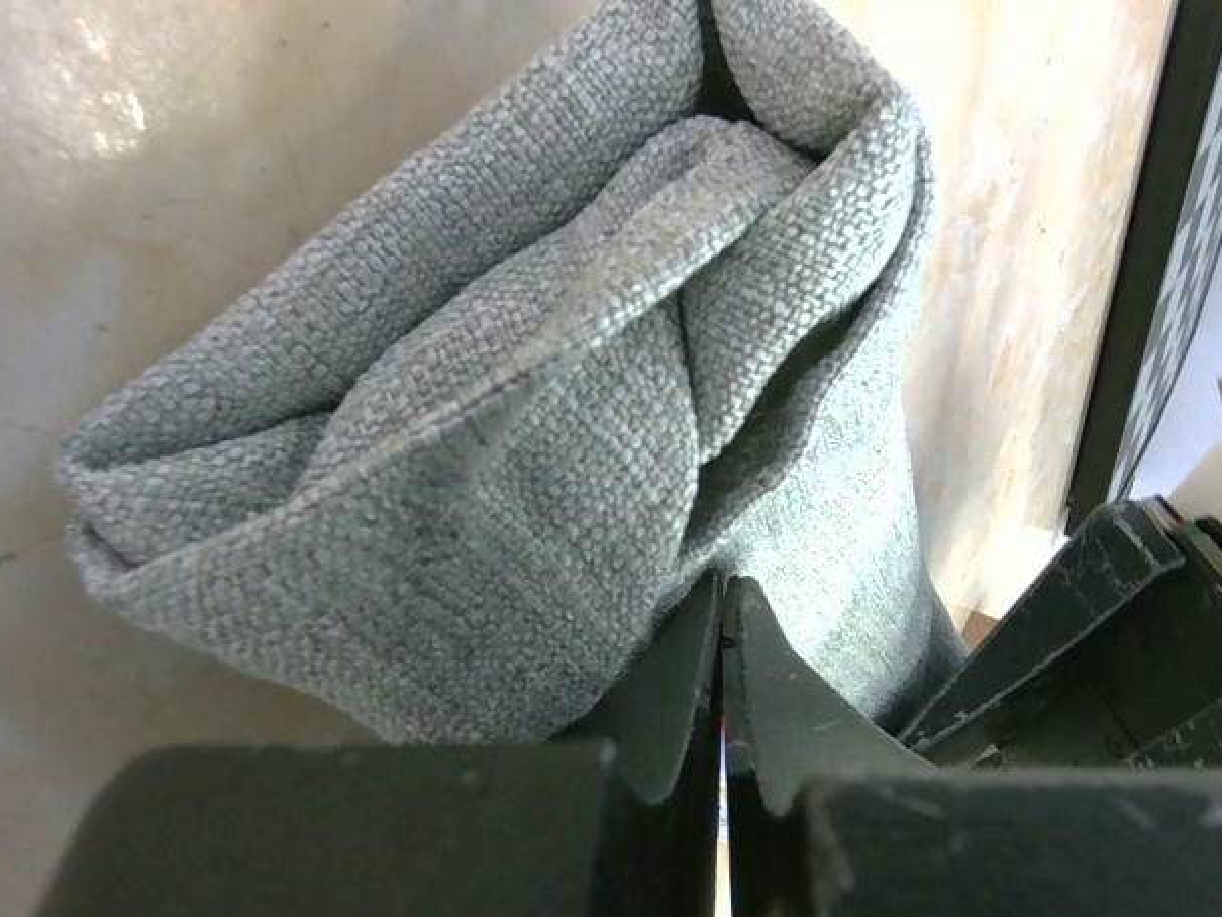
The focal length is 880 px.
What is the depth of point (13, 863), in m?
0.074
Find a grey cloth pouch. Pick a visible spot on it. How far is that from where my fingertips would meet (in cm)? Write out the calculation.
Where the fingertips would meet: pixel (723, 598), depth ≈ 14.9 cm
Grey cloth pouch: pixel (540, 402), depth ≈ 8.8 cm
Ahead = object depth - fingertip depth = 8.8 - 14.9 = -6.1 cm
Right of the fingertips ≈ -1.8 cm
Down from the fingertips ≈ -2.8 cm
Distance = √(ahead² + right² + down²) = √((-6.1)² + (-1.8)² + (-2.8)²) = 6.9 cm
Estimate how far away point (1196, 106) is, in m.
0.365
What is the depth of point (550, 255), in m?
0.094
